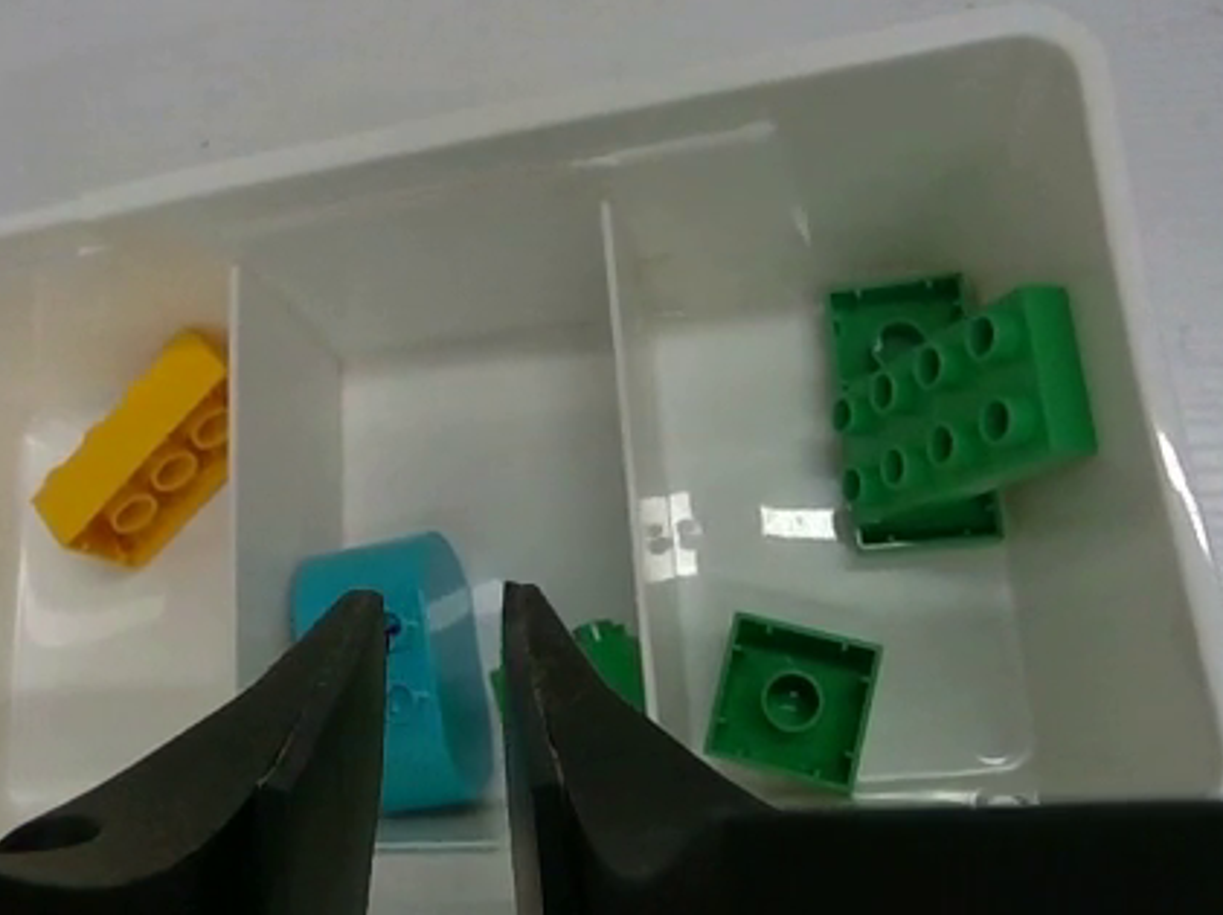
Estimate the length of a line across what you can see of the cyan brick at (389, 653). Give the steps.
Actual size ≈ 6.2 cm
Edges: (366, 547), (424, 814)
Apparent size = √((424 − 366)² + (814 − 547)²) = 273 px
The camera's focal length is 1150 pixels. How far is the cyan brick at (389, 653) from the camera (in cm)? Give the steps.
Depth = focal length × actual size ÷ apparent size = 1150 × 6.2 ÷ 273 = 26.1 cm
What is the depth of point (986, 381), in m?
0.213
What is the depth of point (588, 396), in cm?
30.1
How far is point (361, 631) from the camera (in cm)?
13.2
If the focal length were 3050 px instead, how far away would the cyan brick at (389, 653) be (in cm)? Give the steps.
Depth = focal length × actual size ÷ apparent size = 3050 × 6.2 ÷ 273 = 69.3 cm
